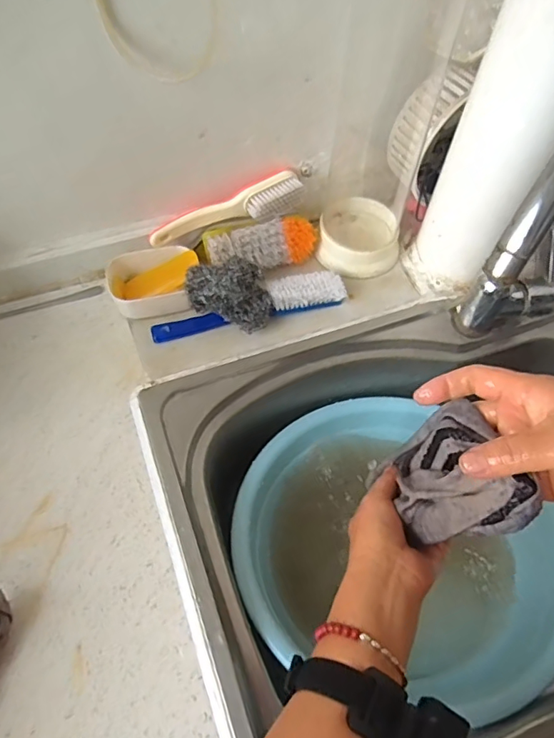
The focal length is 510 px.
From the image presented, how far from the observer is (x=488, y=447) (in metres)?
0.298

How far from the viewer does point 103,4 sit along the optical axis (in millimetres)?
430

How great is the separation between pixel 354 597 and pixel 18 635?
0.293 m

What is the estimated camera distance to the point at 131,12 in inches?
17.47

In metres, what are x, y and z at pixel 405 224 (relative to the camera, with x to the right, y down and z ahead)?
(0.173, -0.194, 0.690)

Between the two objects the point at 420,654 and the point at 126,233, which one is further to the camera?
the point at 126,233

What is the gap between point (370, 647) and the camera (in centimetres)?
32.6

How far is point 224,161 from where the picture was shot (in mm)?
604

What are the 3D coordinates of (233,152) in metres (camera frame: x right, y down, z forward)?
(-0.051, -0.252, 0.597)

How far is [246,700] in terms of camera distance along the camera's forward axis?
0.424m

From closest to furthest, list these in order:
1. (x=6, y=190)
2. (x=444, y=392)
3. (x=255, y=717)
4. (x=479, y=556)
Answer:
(x=444, y=392)
(x=255, y=717)
(x=6, y=190)
(x=479, y=556)

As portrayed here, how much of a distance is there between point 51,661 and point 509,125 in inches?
24.81

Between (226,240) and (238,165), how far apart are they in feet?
0.304

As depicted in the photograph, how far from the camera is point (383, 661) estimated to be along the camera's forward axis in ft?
1.062

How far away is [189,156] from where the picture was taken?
0.589 metres

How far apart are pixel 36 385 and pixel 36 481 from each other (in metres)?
0.114

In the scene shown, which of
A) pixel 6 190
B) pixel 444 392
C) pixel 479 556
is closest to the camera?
pixel 444 392

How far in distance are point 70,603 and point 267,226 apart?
1.462 feet

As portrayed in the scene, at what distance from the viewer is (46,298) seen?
24.64 inches

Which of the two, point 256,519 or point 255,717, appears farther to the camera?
point 256,519

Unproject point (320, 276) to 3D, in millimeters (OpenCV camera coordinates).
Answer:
(53, -112, 620)

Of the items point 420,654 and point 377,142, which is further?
point 377,142

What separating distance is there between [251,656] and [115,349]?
350 millimetres
